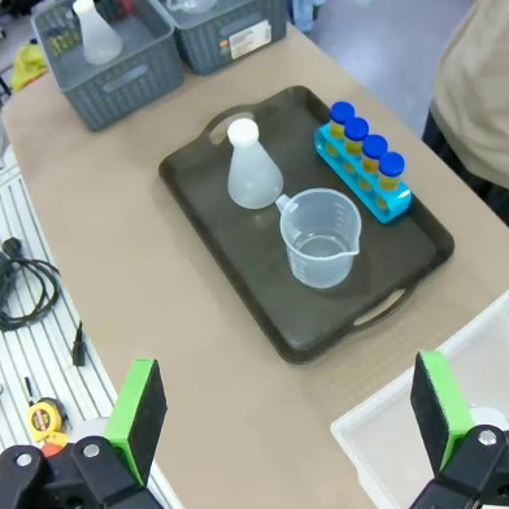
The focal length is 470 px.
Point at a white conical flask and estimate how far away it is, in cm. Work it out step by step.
Position in the image: (256, 178)
Edges: (231, 163), (274, 163)
Apparent span = 274 − 231 = 43 px
Real span ≈ 6.1 cm
Depth = focal length × real span / apparent span = 470 × 6.1 / 43 = 66.7 cm
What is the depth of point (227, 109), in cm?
75.2
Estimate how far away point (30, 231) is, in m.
0.88
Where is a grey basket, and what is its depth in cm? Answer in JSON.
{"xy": [105, 92], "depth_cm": 74.3}
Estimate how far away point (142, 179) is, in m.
0.75
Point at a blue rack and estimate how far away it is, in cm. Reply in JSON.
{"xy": [386, 204], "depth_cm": 62.7}
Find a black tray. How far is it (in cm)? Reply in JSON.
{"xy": [304, 320], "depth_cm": 61.9}
